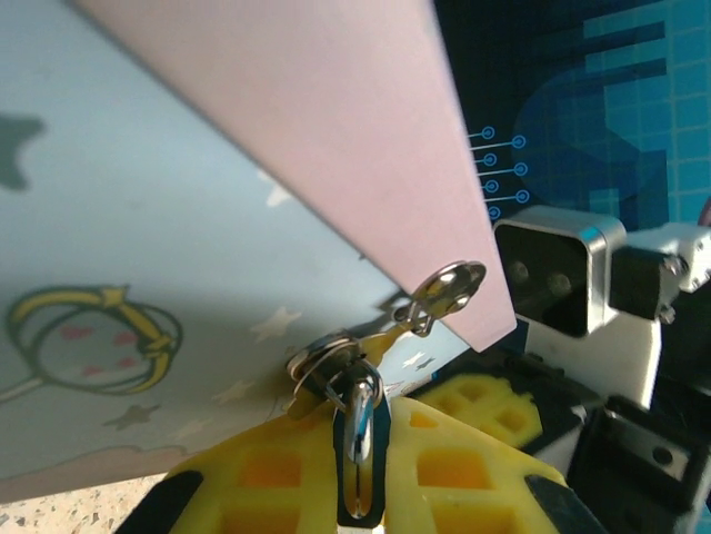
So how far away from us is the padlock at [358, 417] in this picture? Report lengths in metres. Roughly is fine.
Depth: 0.07 metres.
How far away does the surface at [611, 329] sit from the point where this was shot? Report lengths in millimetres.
160 millimetres, roughly.
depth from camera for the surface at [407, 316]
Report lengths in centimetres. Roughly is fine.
Looks like 8 centimetres.
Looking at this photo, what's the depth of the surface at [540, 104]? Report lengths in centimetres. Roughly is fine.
57 centimetres.
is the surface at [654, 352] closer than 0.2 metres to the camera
Yep.
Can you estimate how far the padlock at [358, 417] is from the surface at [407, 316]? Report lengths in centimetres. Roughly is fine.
I get 2 centimetres.
